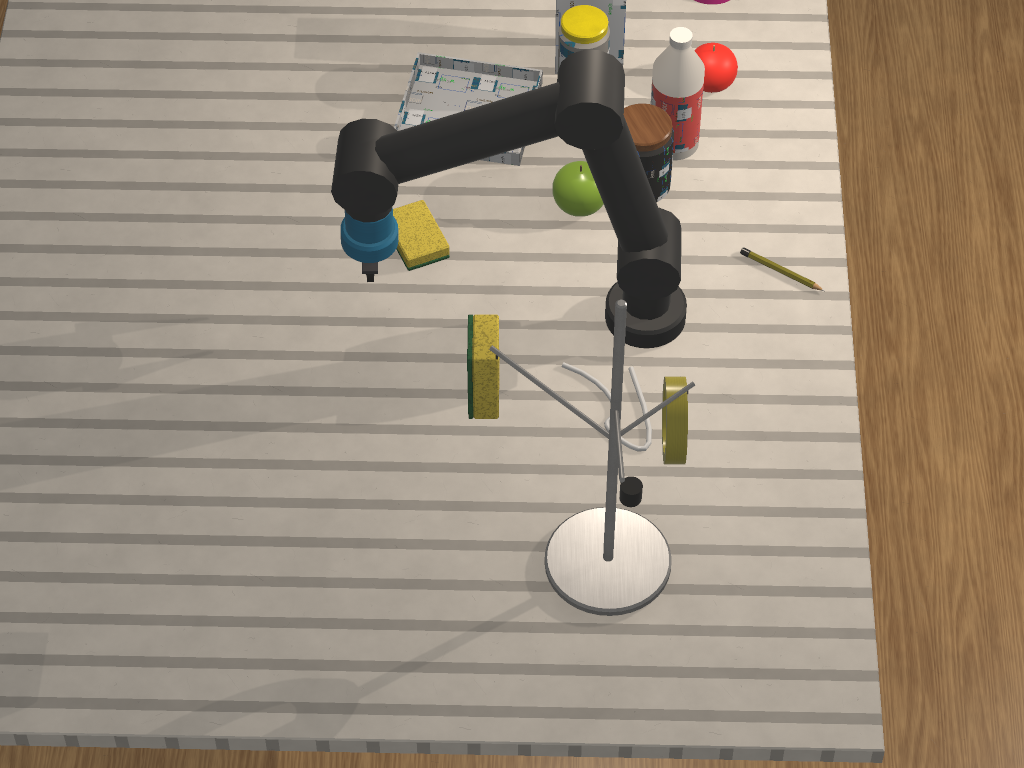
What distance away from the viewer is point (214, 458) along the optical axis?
3.171 metres

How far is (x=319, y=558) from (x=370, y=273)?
14.73 inches

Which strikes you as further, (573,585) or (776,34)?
(776,34)

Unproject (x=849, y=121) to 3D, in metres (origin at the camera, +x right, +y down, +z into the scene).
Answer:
(0.594, -0.462, 4.455)

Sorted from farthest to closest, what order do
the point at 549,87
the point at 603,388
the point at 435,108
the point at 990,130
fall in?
the point at 990,130
the point at 435,108
the point at 603,388
the point at 549,87

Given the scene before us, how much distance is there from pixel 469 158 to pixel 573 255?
379 millimetres

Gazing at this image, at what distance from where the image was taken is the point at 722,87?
3537 mm

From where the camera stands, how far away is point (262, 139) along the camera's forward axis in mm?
3511

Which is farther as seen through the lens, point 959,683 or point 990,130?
point 990,130

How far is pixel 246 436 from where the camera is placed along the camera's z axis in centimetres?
319.3

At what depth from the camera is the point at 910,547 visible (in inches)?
153.34

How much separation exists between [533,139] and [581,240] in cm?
40.2

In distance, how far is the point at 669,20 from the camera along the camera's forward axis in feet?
11.997

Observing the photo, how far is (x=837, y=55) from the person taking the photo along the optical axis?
455.7 centimetres

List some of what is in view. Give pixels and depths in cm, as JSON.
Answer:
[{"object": "pencil", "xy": [780, 269], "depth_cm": 335.2}, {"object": "cap", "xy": [631, 492], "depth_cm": 269.0}]

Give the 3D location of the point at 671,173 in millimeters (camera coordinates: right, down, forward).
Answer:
(216, -285, 3430)

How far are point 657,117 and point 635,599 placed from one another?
70.3 cm

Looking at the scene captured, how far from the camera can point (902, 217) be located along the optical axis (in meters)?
4.315
